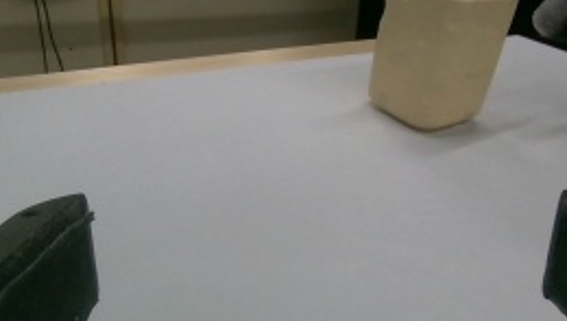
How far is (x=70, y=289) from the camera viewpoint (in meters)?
0.077

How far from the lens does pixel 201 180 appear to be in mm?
306

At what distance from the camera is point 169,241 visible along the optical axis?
0.828 feet

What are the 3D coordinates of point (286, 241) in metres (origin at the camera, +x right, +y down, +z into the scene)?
(0.002, 0.045, 0.263)

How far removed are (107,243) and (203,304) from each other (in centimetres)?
6.7

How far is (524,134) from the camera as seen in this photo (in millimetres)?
414

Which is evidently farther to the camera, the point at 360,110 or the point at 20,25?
the point at 20,25

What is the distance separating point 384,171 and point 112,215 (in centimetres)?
18.6

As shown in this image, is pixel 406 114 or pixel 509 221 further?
pixel 406 114

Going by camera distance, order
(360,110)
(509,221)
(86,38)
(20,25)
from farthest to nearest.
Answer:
(86,38), (20,25), (360,110), (509,221)

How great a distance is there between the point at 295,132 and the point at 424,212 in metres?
0.124

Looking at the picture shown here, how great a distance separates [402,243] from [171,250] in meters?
0.129

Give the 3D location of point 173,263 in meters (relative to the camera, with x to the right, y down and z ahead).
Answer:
(-0.056, 0.052, 0.238)

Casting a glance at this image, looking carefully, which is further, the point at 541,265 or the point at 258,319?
the point at 541,265

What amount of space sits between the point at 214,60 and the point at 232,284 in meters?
0.389

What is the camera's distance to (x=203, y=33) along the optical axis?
5.379 feet

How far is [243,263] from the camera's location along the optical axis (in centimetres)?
24.3

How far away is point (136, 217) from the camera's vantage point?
0.879 feet

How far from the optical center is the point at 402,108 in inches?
15.64

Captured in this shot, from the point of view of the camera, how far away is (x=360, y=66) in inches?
20.77

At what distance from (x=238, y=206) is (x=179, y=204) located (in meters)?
0.035

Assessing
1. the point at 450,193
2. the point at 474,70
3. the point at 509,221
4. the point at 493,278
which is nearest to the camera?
the point at 493,278

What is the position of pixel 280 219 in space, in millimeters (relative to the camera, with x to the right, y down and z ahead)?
(-2, 35, 279)
